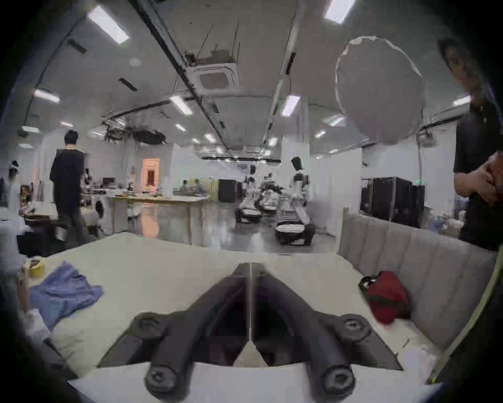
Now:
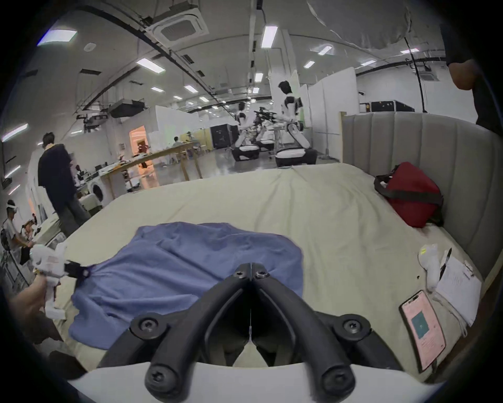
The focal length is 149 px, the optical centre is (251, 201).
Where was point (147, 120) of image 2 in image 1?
[163, 153]
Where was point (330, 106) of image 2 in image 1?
[334, 187]
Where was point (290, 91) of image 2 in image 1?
[300, 168]
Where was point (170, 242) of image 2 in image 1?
hidden
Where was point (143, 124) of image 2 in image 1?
[159, 157]
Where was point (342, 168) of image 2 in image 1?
[335, 261]
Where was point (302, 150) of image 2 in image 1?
[302, 226]
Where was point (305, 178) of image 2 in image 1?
[302, 272]
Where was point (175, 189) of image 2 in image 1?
[182, 251]
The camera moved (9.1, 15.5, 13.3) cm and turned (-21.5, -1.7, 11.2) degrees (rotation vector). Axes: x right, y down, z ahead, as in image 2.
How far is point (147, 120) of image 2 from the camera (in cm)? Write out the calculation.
Same point in image 1: (163, 153)
Lens distortion: too large to triangulate
Depth ≈ 517.3 cm
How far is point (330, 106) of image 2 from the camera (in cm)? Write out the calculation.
Same point in image 1: (334, 187)
Lens distortion: too large to triangulate
Depth ≈ 229.9 cm
